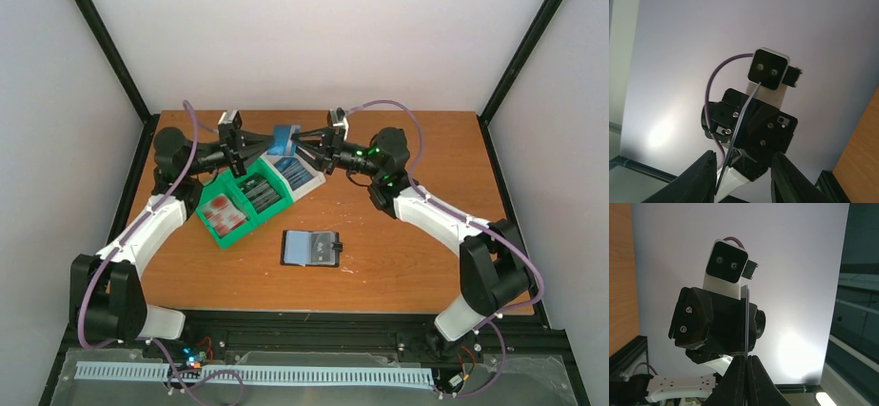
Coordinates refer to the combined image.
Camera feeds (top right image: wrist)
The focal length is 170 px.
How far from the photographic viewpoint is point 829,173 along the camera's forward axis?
0.639 m

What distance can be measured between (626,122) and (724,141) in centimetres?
80.8

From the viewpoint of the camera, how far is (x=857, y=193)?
461mm

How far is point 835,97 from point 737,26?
455mm

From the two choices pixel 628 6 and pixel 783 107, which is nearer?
pixel 783 107

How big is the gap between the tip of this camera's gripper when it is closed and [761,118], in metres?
0.070

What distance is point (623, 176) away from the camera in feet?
2.567

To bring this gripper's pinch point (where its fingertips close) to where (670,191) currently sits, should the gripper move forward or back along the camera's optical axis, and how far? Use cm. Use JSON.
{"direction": "back", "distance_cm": 4.4}

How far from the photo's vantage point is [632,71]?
716 millimetres

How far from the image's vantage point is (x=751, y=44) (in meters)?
0.618

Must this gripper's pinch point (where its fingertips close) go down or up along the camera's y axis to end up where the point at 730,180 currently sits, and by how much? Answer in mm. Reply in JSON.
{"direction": "down", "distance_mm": 134}

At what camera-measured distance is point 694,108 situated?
0.706 meters

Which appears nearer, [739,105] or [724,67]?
[739,105]

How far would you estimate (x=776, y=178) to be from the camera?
7.9 centimetres

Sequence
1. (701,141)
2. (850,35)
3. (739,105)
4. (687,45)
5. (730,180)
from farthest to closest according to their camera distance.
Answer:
(701,141) → (687,45) → (850,35) → (730,180) → (739,105)

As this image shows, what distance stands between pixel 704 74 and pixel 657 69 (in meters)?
0.208

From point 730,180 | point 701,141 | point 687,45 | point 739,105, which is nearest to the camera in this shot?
point 739,105

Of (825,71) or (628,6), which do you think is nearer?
(825,71)

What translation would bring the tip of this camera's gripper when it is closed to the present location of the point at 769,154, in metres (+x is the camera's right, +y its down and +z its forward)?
(0.029, 0.032, 0.100)

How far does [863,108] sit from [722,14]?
0.629 m

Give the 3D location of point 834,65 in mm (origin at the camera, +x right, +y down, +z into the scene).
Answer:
(329, -127, 595)

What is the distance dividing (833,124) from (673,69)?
26.86 inches

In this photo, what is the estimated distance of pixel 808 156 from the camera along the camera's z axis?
68.5 cm

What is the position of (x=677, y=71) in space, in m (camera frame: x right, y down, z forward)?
(-0.276, -0.118, 0.682)

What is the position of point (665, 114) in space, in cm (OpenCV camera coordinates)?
(-34.9, 6.1, 73.4)

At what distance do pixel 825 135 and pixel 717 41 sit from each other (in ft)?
1.843

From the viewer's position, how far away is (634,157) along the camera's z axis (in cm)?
81.8
